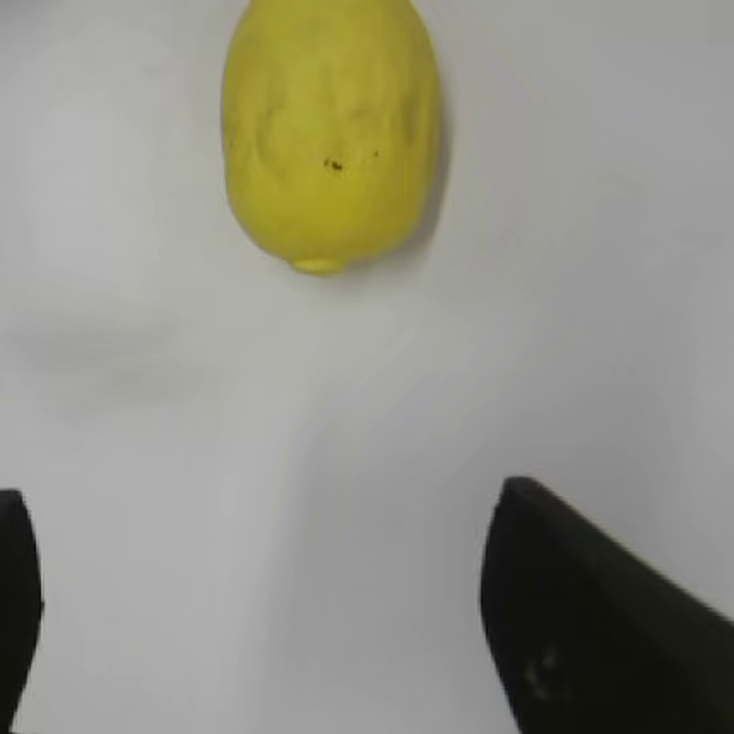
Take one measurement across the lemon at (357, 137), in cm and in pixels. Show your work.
True span ≈ 6.2 cm
Edges: (224, 137), (442, 137)
Span in the image = 442 − 224 = 218 px
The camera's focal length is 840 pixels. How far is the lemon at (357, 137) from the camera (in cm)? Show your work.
Depth = focal length × true span ÷ span in the image = 840 × 6.2 ÷ 218 = 23.9 cm
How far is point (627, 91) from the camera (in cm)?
27.5
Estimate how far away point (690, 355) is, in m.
0.284
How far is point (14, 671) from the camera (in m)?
0.110
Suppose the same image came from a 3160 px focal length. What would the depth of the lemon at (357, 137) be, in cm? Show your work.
Depth = focal length × true span ÷ span in the image = 3160 × 6.2 ÷ 218 = 89.9 cm
